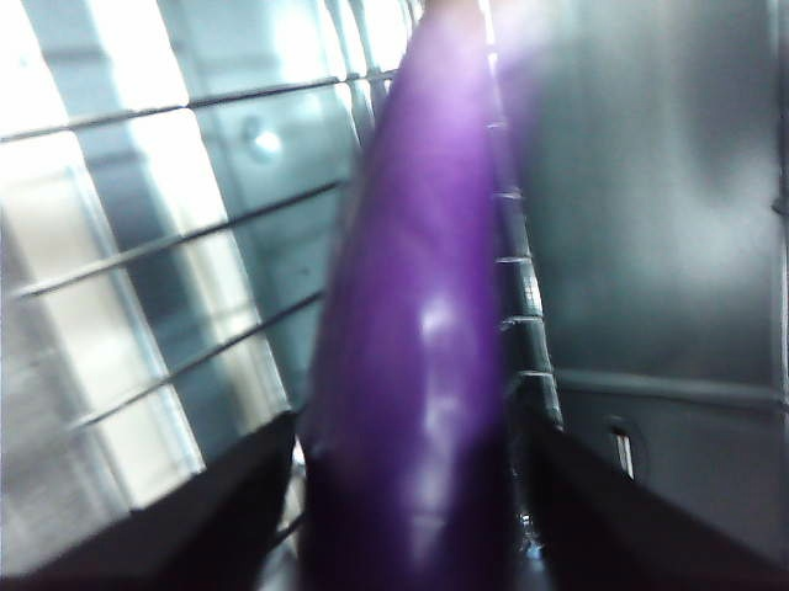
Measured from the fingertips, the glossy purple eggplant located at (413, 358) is 0.036m away.
